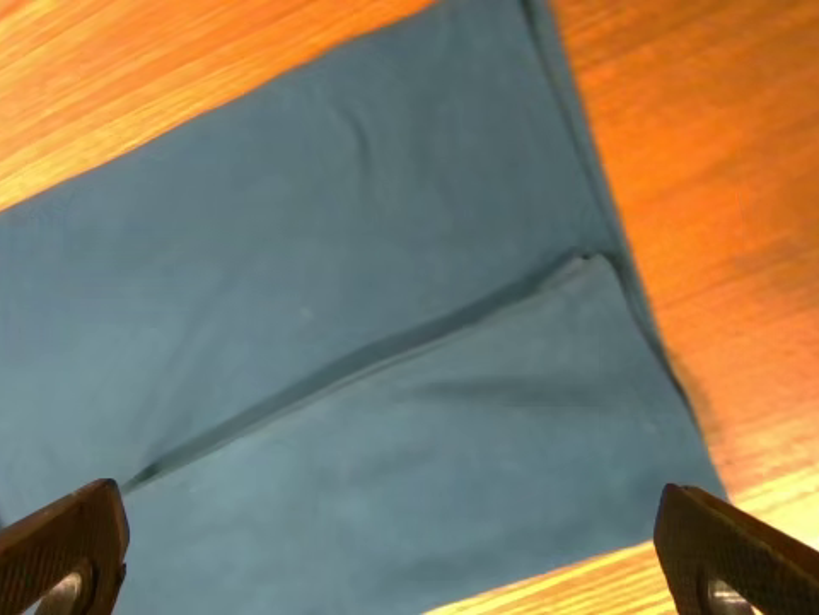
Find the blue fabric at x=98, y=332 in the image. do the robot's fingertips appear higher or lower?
In the image, the robot's fingertips appear lower than the blue fabric at x=98, y=332.
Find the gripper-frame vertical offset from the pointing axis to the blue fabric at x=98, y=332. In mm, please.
Shift 101 mm down.
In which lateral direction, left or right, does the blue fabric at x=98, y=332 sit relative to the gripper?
Easy: left.
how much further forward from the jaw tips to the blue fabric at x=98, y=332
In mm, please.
260 mm ahead.
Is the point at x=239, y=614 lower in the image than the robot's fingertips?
Yes.
